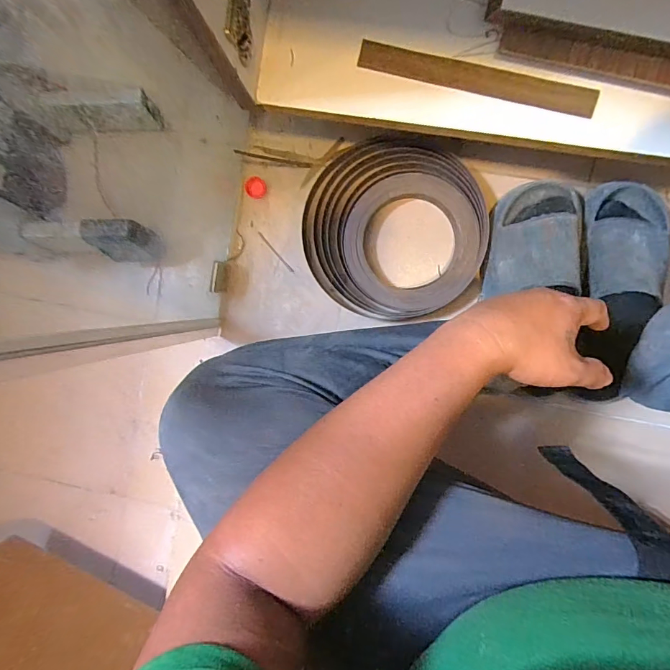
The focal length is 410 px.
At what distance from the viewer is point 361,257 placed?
57.7 cm

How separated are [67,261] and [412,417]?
0.687 meters

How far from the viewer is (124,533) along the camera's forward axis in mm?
719

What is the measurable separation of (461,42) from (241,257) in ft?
1.251

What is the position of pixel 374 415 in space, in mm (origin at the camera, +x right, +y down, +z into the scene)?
(27, 56, 287)

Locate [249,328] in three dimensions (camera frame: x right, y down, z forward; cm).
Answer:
(-13.1, -1.0, 62.5)

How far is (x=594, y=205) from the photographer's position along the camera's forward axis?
523 mm

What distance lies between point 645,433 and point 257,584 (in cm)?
60.4

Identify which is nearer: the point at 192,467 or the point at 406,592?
the point at 406,592

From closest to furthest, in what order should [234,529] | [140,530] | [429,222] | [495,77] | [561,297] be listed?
1. [234,529]
2. [561,297]
3. [495,77]
4. [429,222]
5. [140,530]

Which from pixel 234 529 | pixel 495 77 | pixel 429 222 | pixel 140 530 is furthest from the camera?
pixel 140 530

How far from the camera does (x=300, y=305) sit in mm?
619

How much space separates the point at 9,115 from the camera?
0.566m

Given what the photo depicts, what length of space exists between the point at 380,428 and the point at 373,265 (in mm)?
346

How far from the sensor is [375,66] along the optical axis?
0.440m

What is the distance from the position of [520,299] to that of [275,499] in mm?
234

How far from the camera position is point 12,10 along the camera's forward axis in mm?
230

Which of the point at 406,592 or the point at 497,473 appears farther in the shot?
the point at 497,473

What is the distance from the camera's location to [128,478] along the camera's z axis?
2.301ft

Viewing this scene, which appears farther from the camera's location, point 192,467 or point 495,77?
point 495,77

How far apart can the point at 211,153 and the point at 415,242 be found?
351 mm

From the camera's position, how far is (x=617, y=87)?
1.344 feet

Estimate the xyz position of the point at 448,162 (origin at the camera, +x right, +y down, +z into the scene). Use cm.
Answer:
(15.0, -22.9, 54.3)
